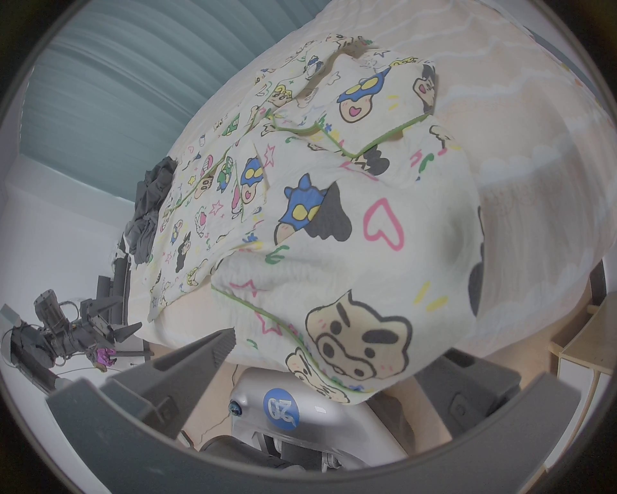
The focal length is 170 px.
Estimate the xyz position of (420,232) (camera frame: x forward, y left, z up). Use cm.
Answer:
(6.1, -4.7, 0.6)

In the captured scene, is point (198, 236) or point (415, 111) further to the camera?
point (198, 236)

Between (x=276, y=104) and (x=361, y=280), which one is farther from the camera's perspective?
(x=276, y=104)

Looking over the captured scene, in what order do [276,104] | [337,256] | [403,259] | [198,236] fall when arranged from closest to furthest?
[403,259], [337,256], [276,104], [198,236]

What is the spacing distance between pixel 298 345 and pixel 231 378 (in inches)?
36.53

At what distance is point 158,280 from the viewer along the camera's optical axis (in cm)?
26.5

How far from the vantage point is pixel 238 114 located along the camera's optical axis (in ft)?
0.78

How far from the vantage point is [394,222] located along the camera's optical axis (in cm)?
6.7

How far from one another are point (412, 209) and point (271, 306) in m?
0.10

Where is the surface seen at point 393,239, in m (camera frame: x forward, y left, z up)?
(0.066, -0.036, 0.003)

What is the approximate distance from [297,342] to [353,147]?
138mm

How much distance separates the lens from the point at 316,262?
8.7 cm

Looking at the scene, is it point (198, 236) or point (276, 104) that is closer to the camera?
point (276, 104)

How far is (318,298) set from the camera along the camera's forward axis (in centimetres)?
8.2

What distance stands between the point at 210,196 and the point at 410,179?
24.8 cm

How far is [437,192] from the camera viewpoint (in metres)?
0.06

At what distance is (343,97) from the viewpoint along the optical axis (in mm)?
105

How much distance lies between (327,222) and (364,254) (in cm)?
2.7

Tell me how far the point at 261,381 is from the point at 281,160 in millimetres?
440

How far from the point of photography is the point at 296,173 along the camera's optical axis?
107 millimetres

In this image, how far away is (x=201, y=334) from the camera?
170 millimetres

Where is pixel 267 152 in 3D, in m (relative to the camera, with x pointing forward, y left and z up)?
(0.140, 0.038, 0.087)

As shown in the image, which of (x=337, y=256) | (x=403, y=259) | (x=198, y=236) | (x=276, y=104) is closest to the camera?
(x=403, y=259)
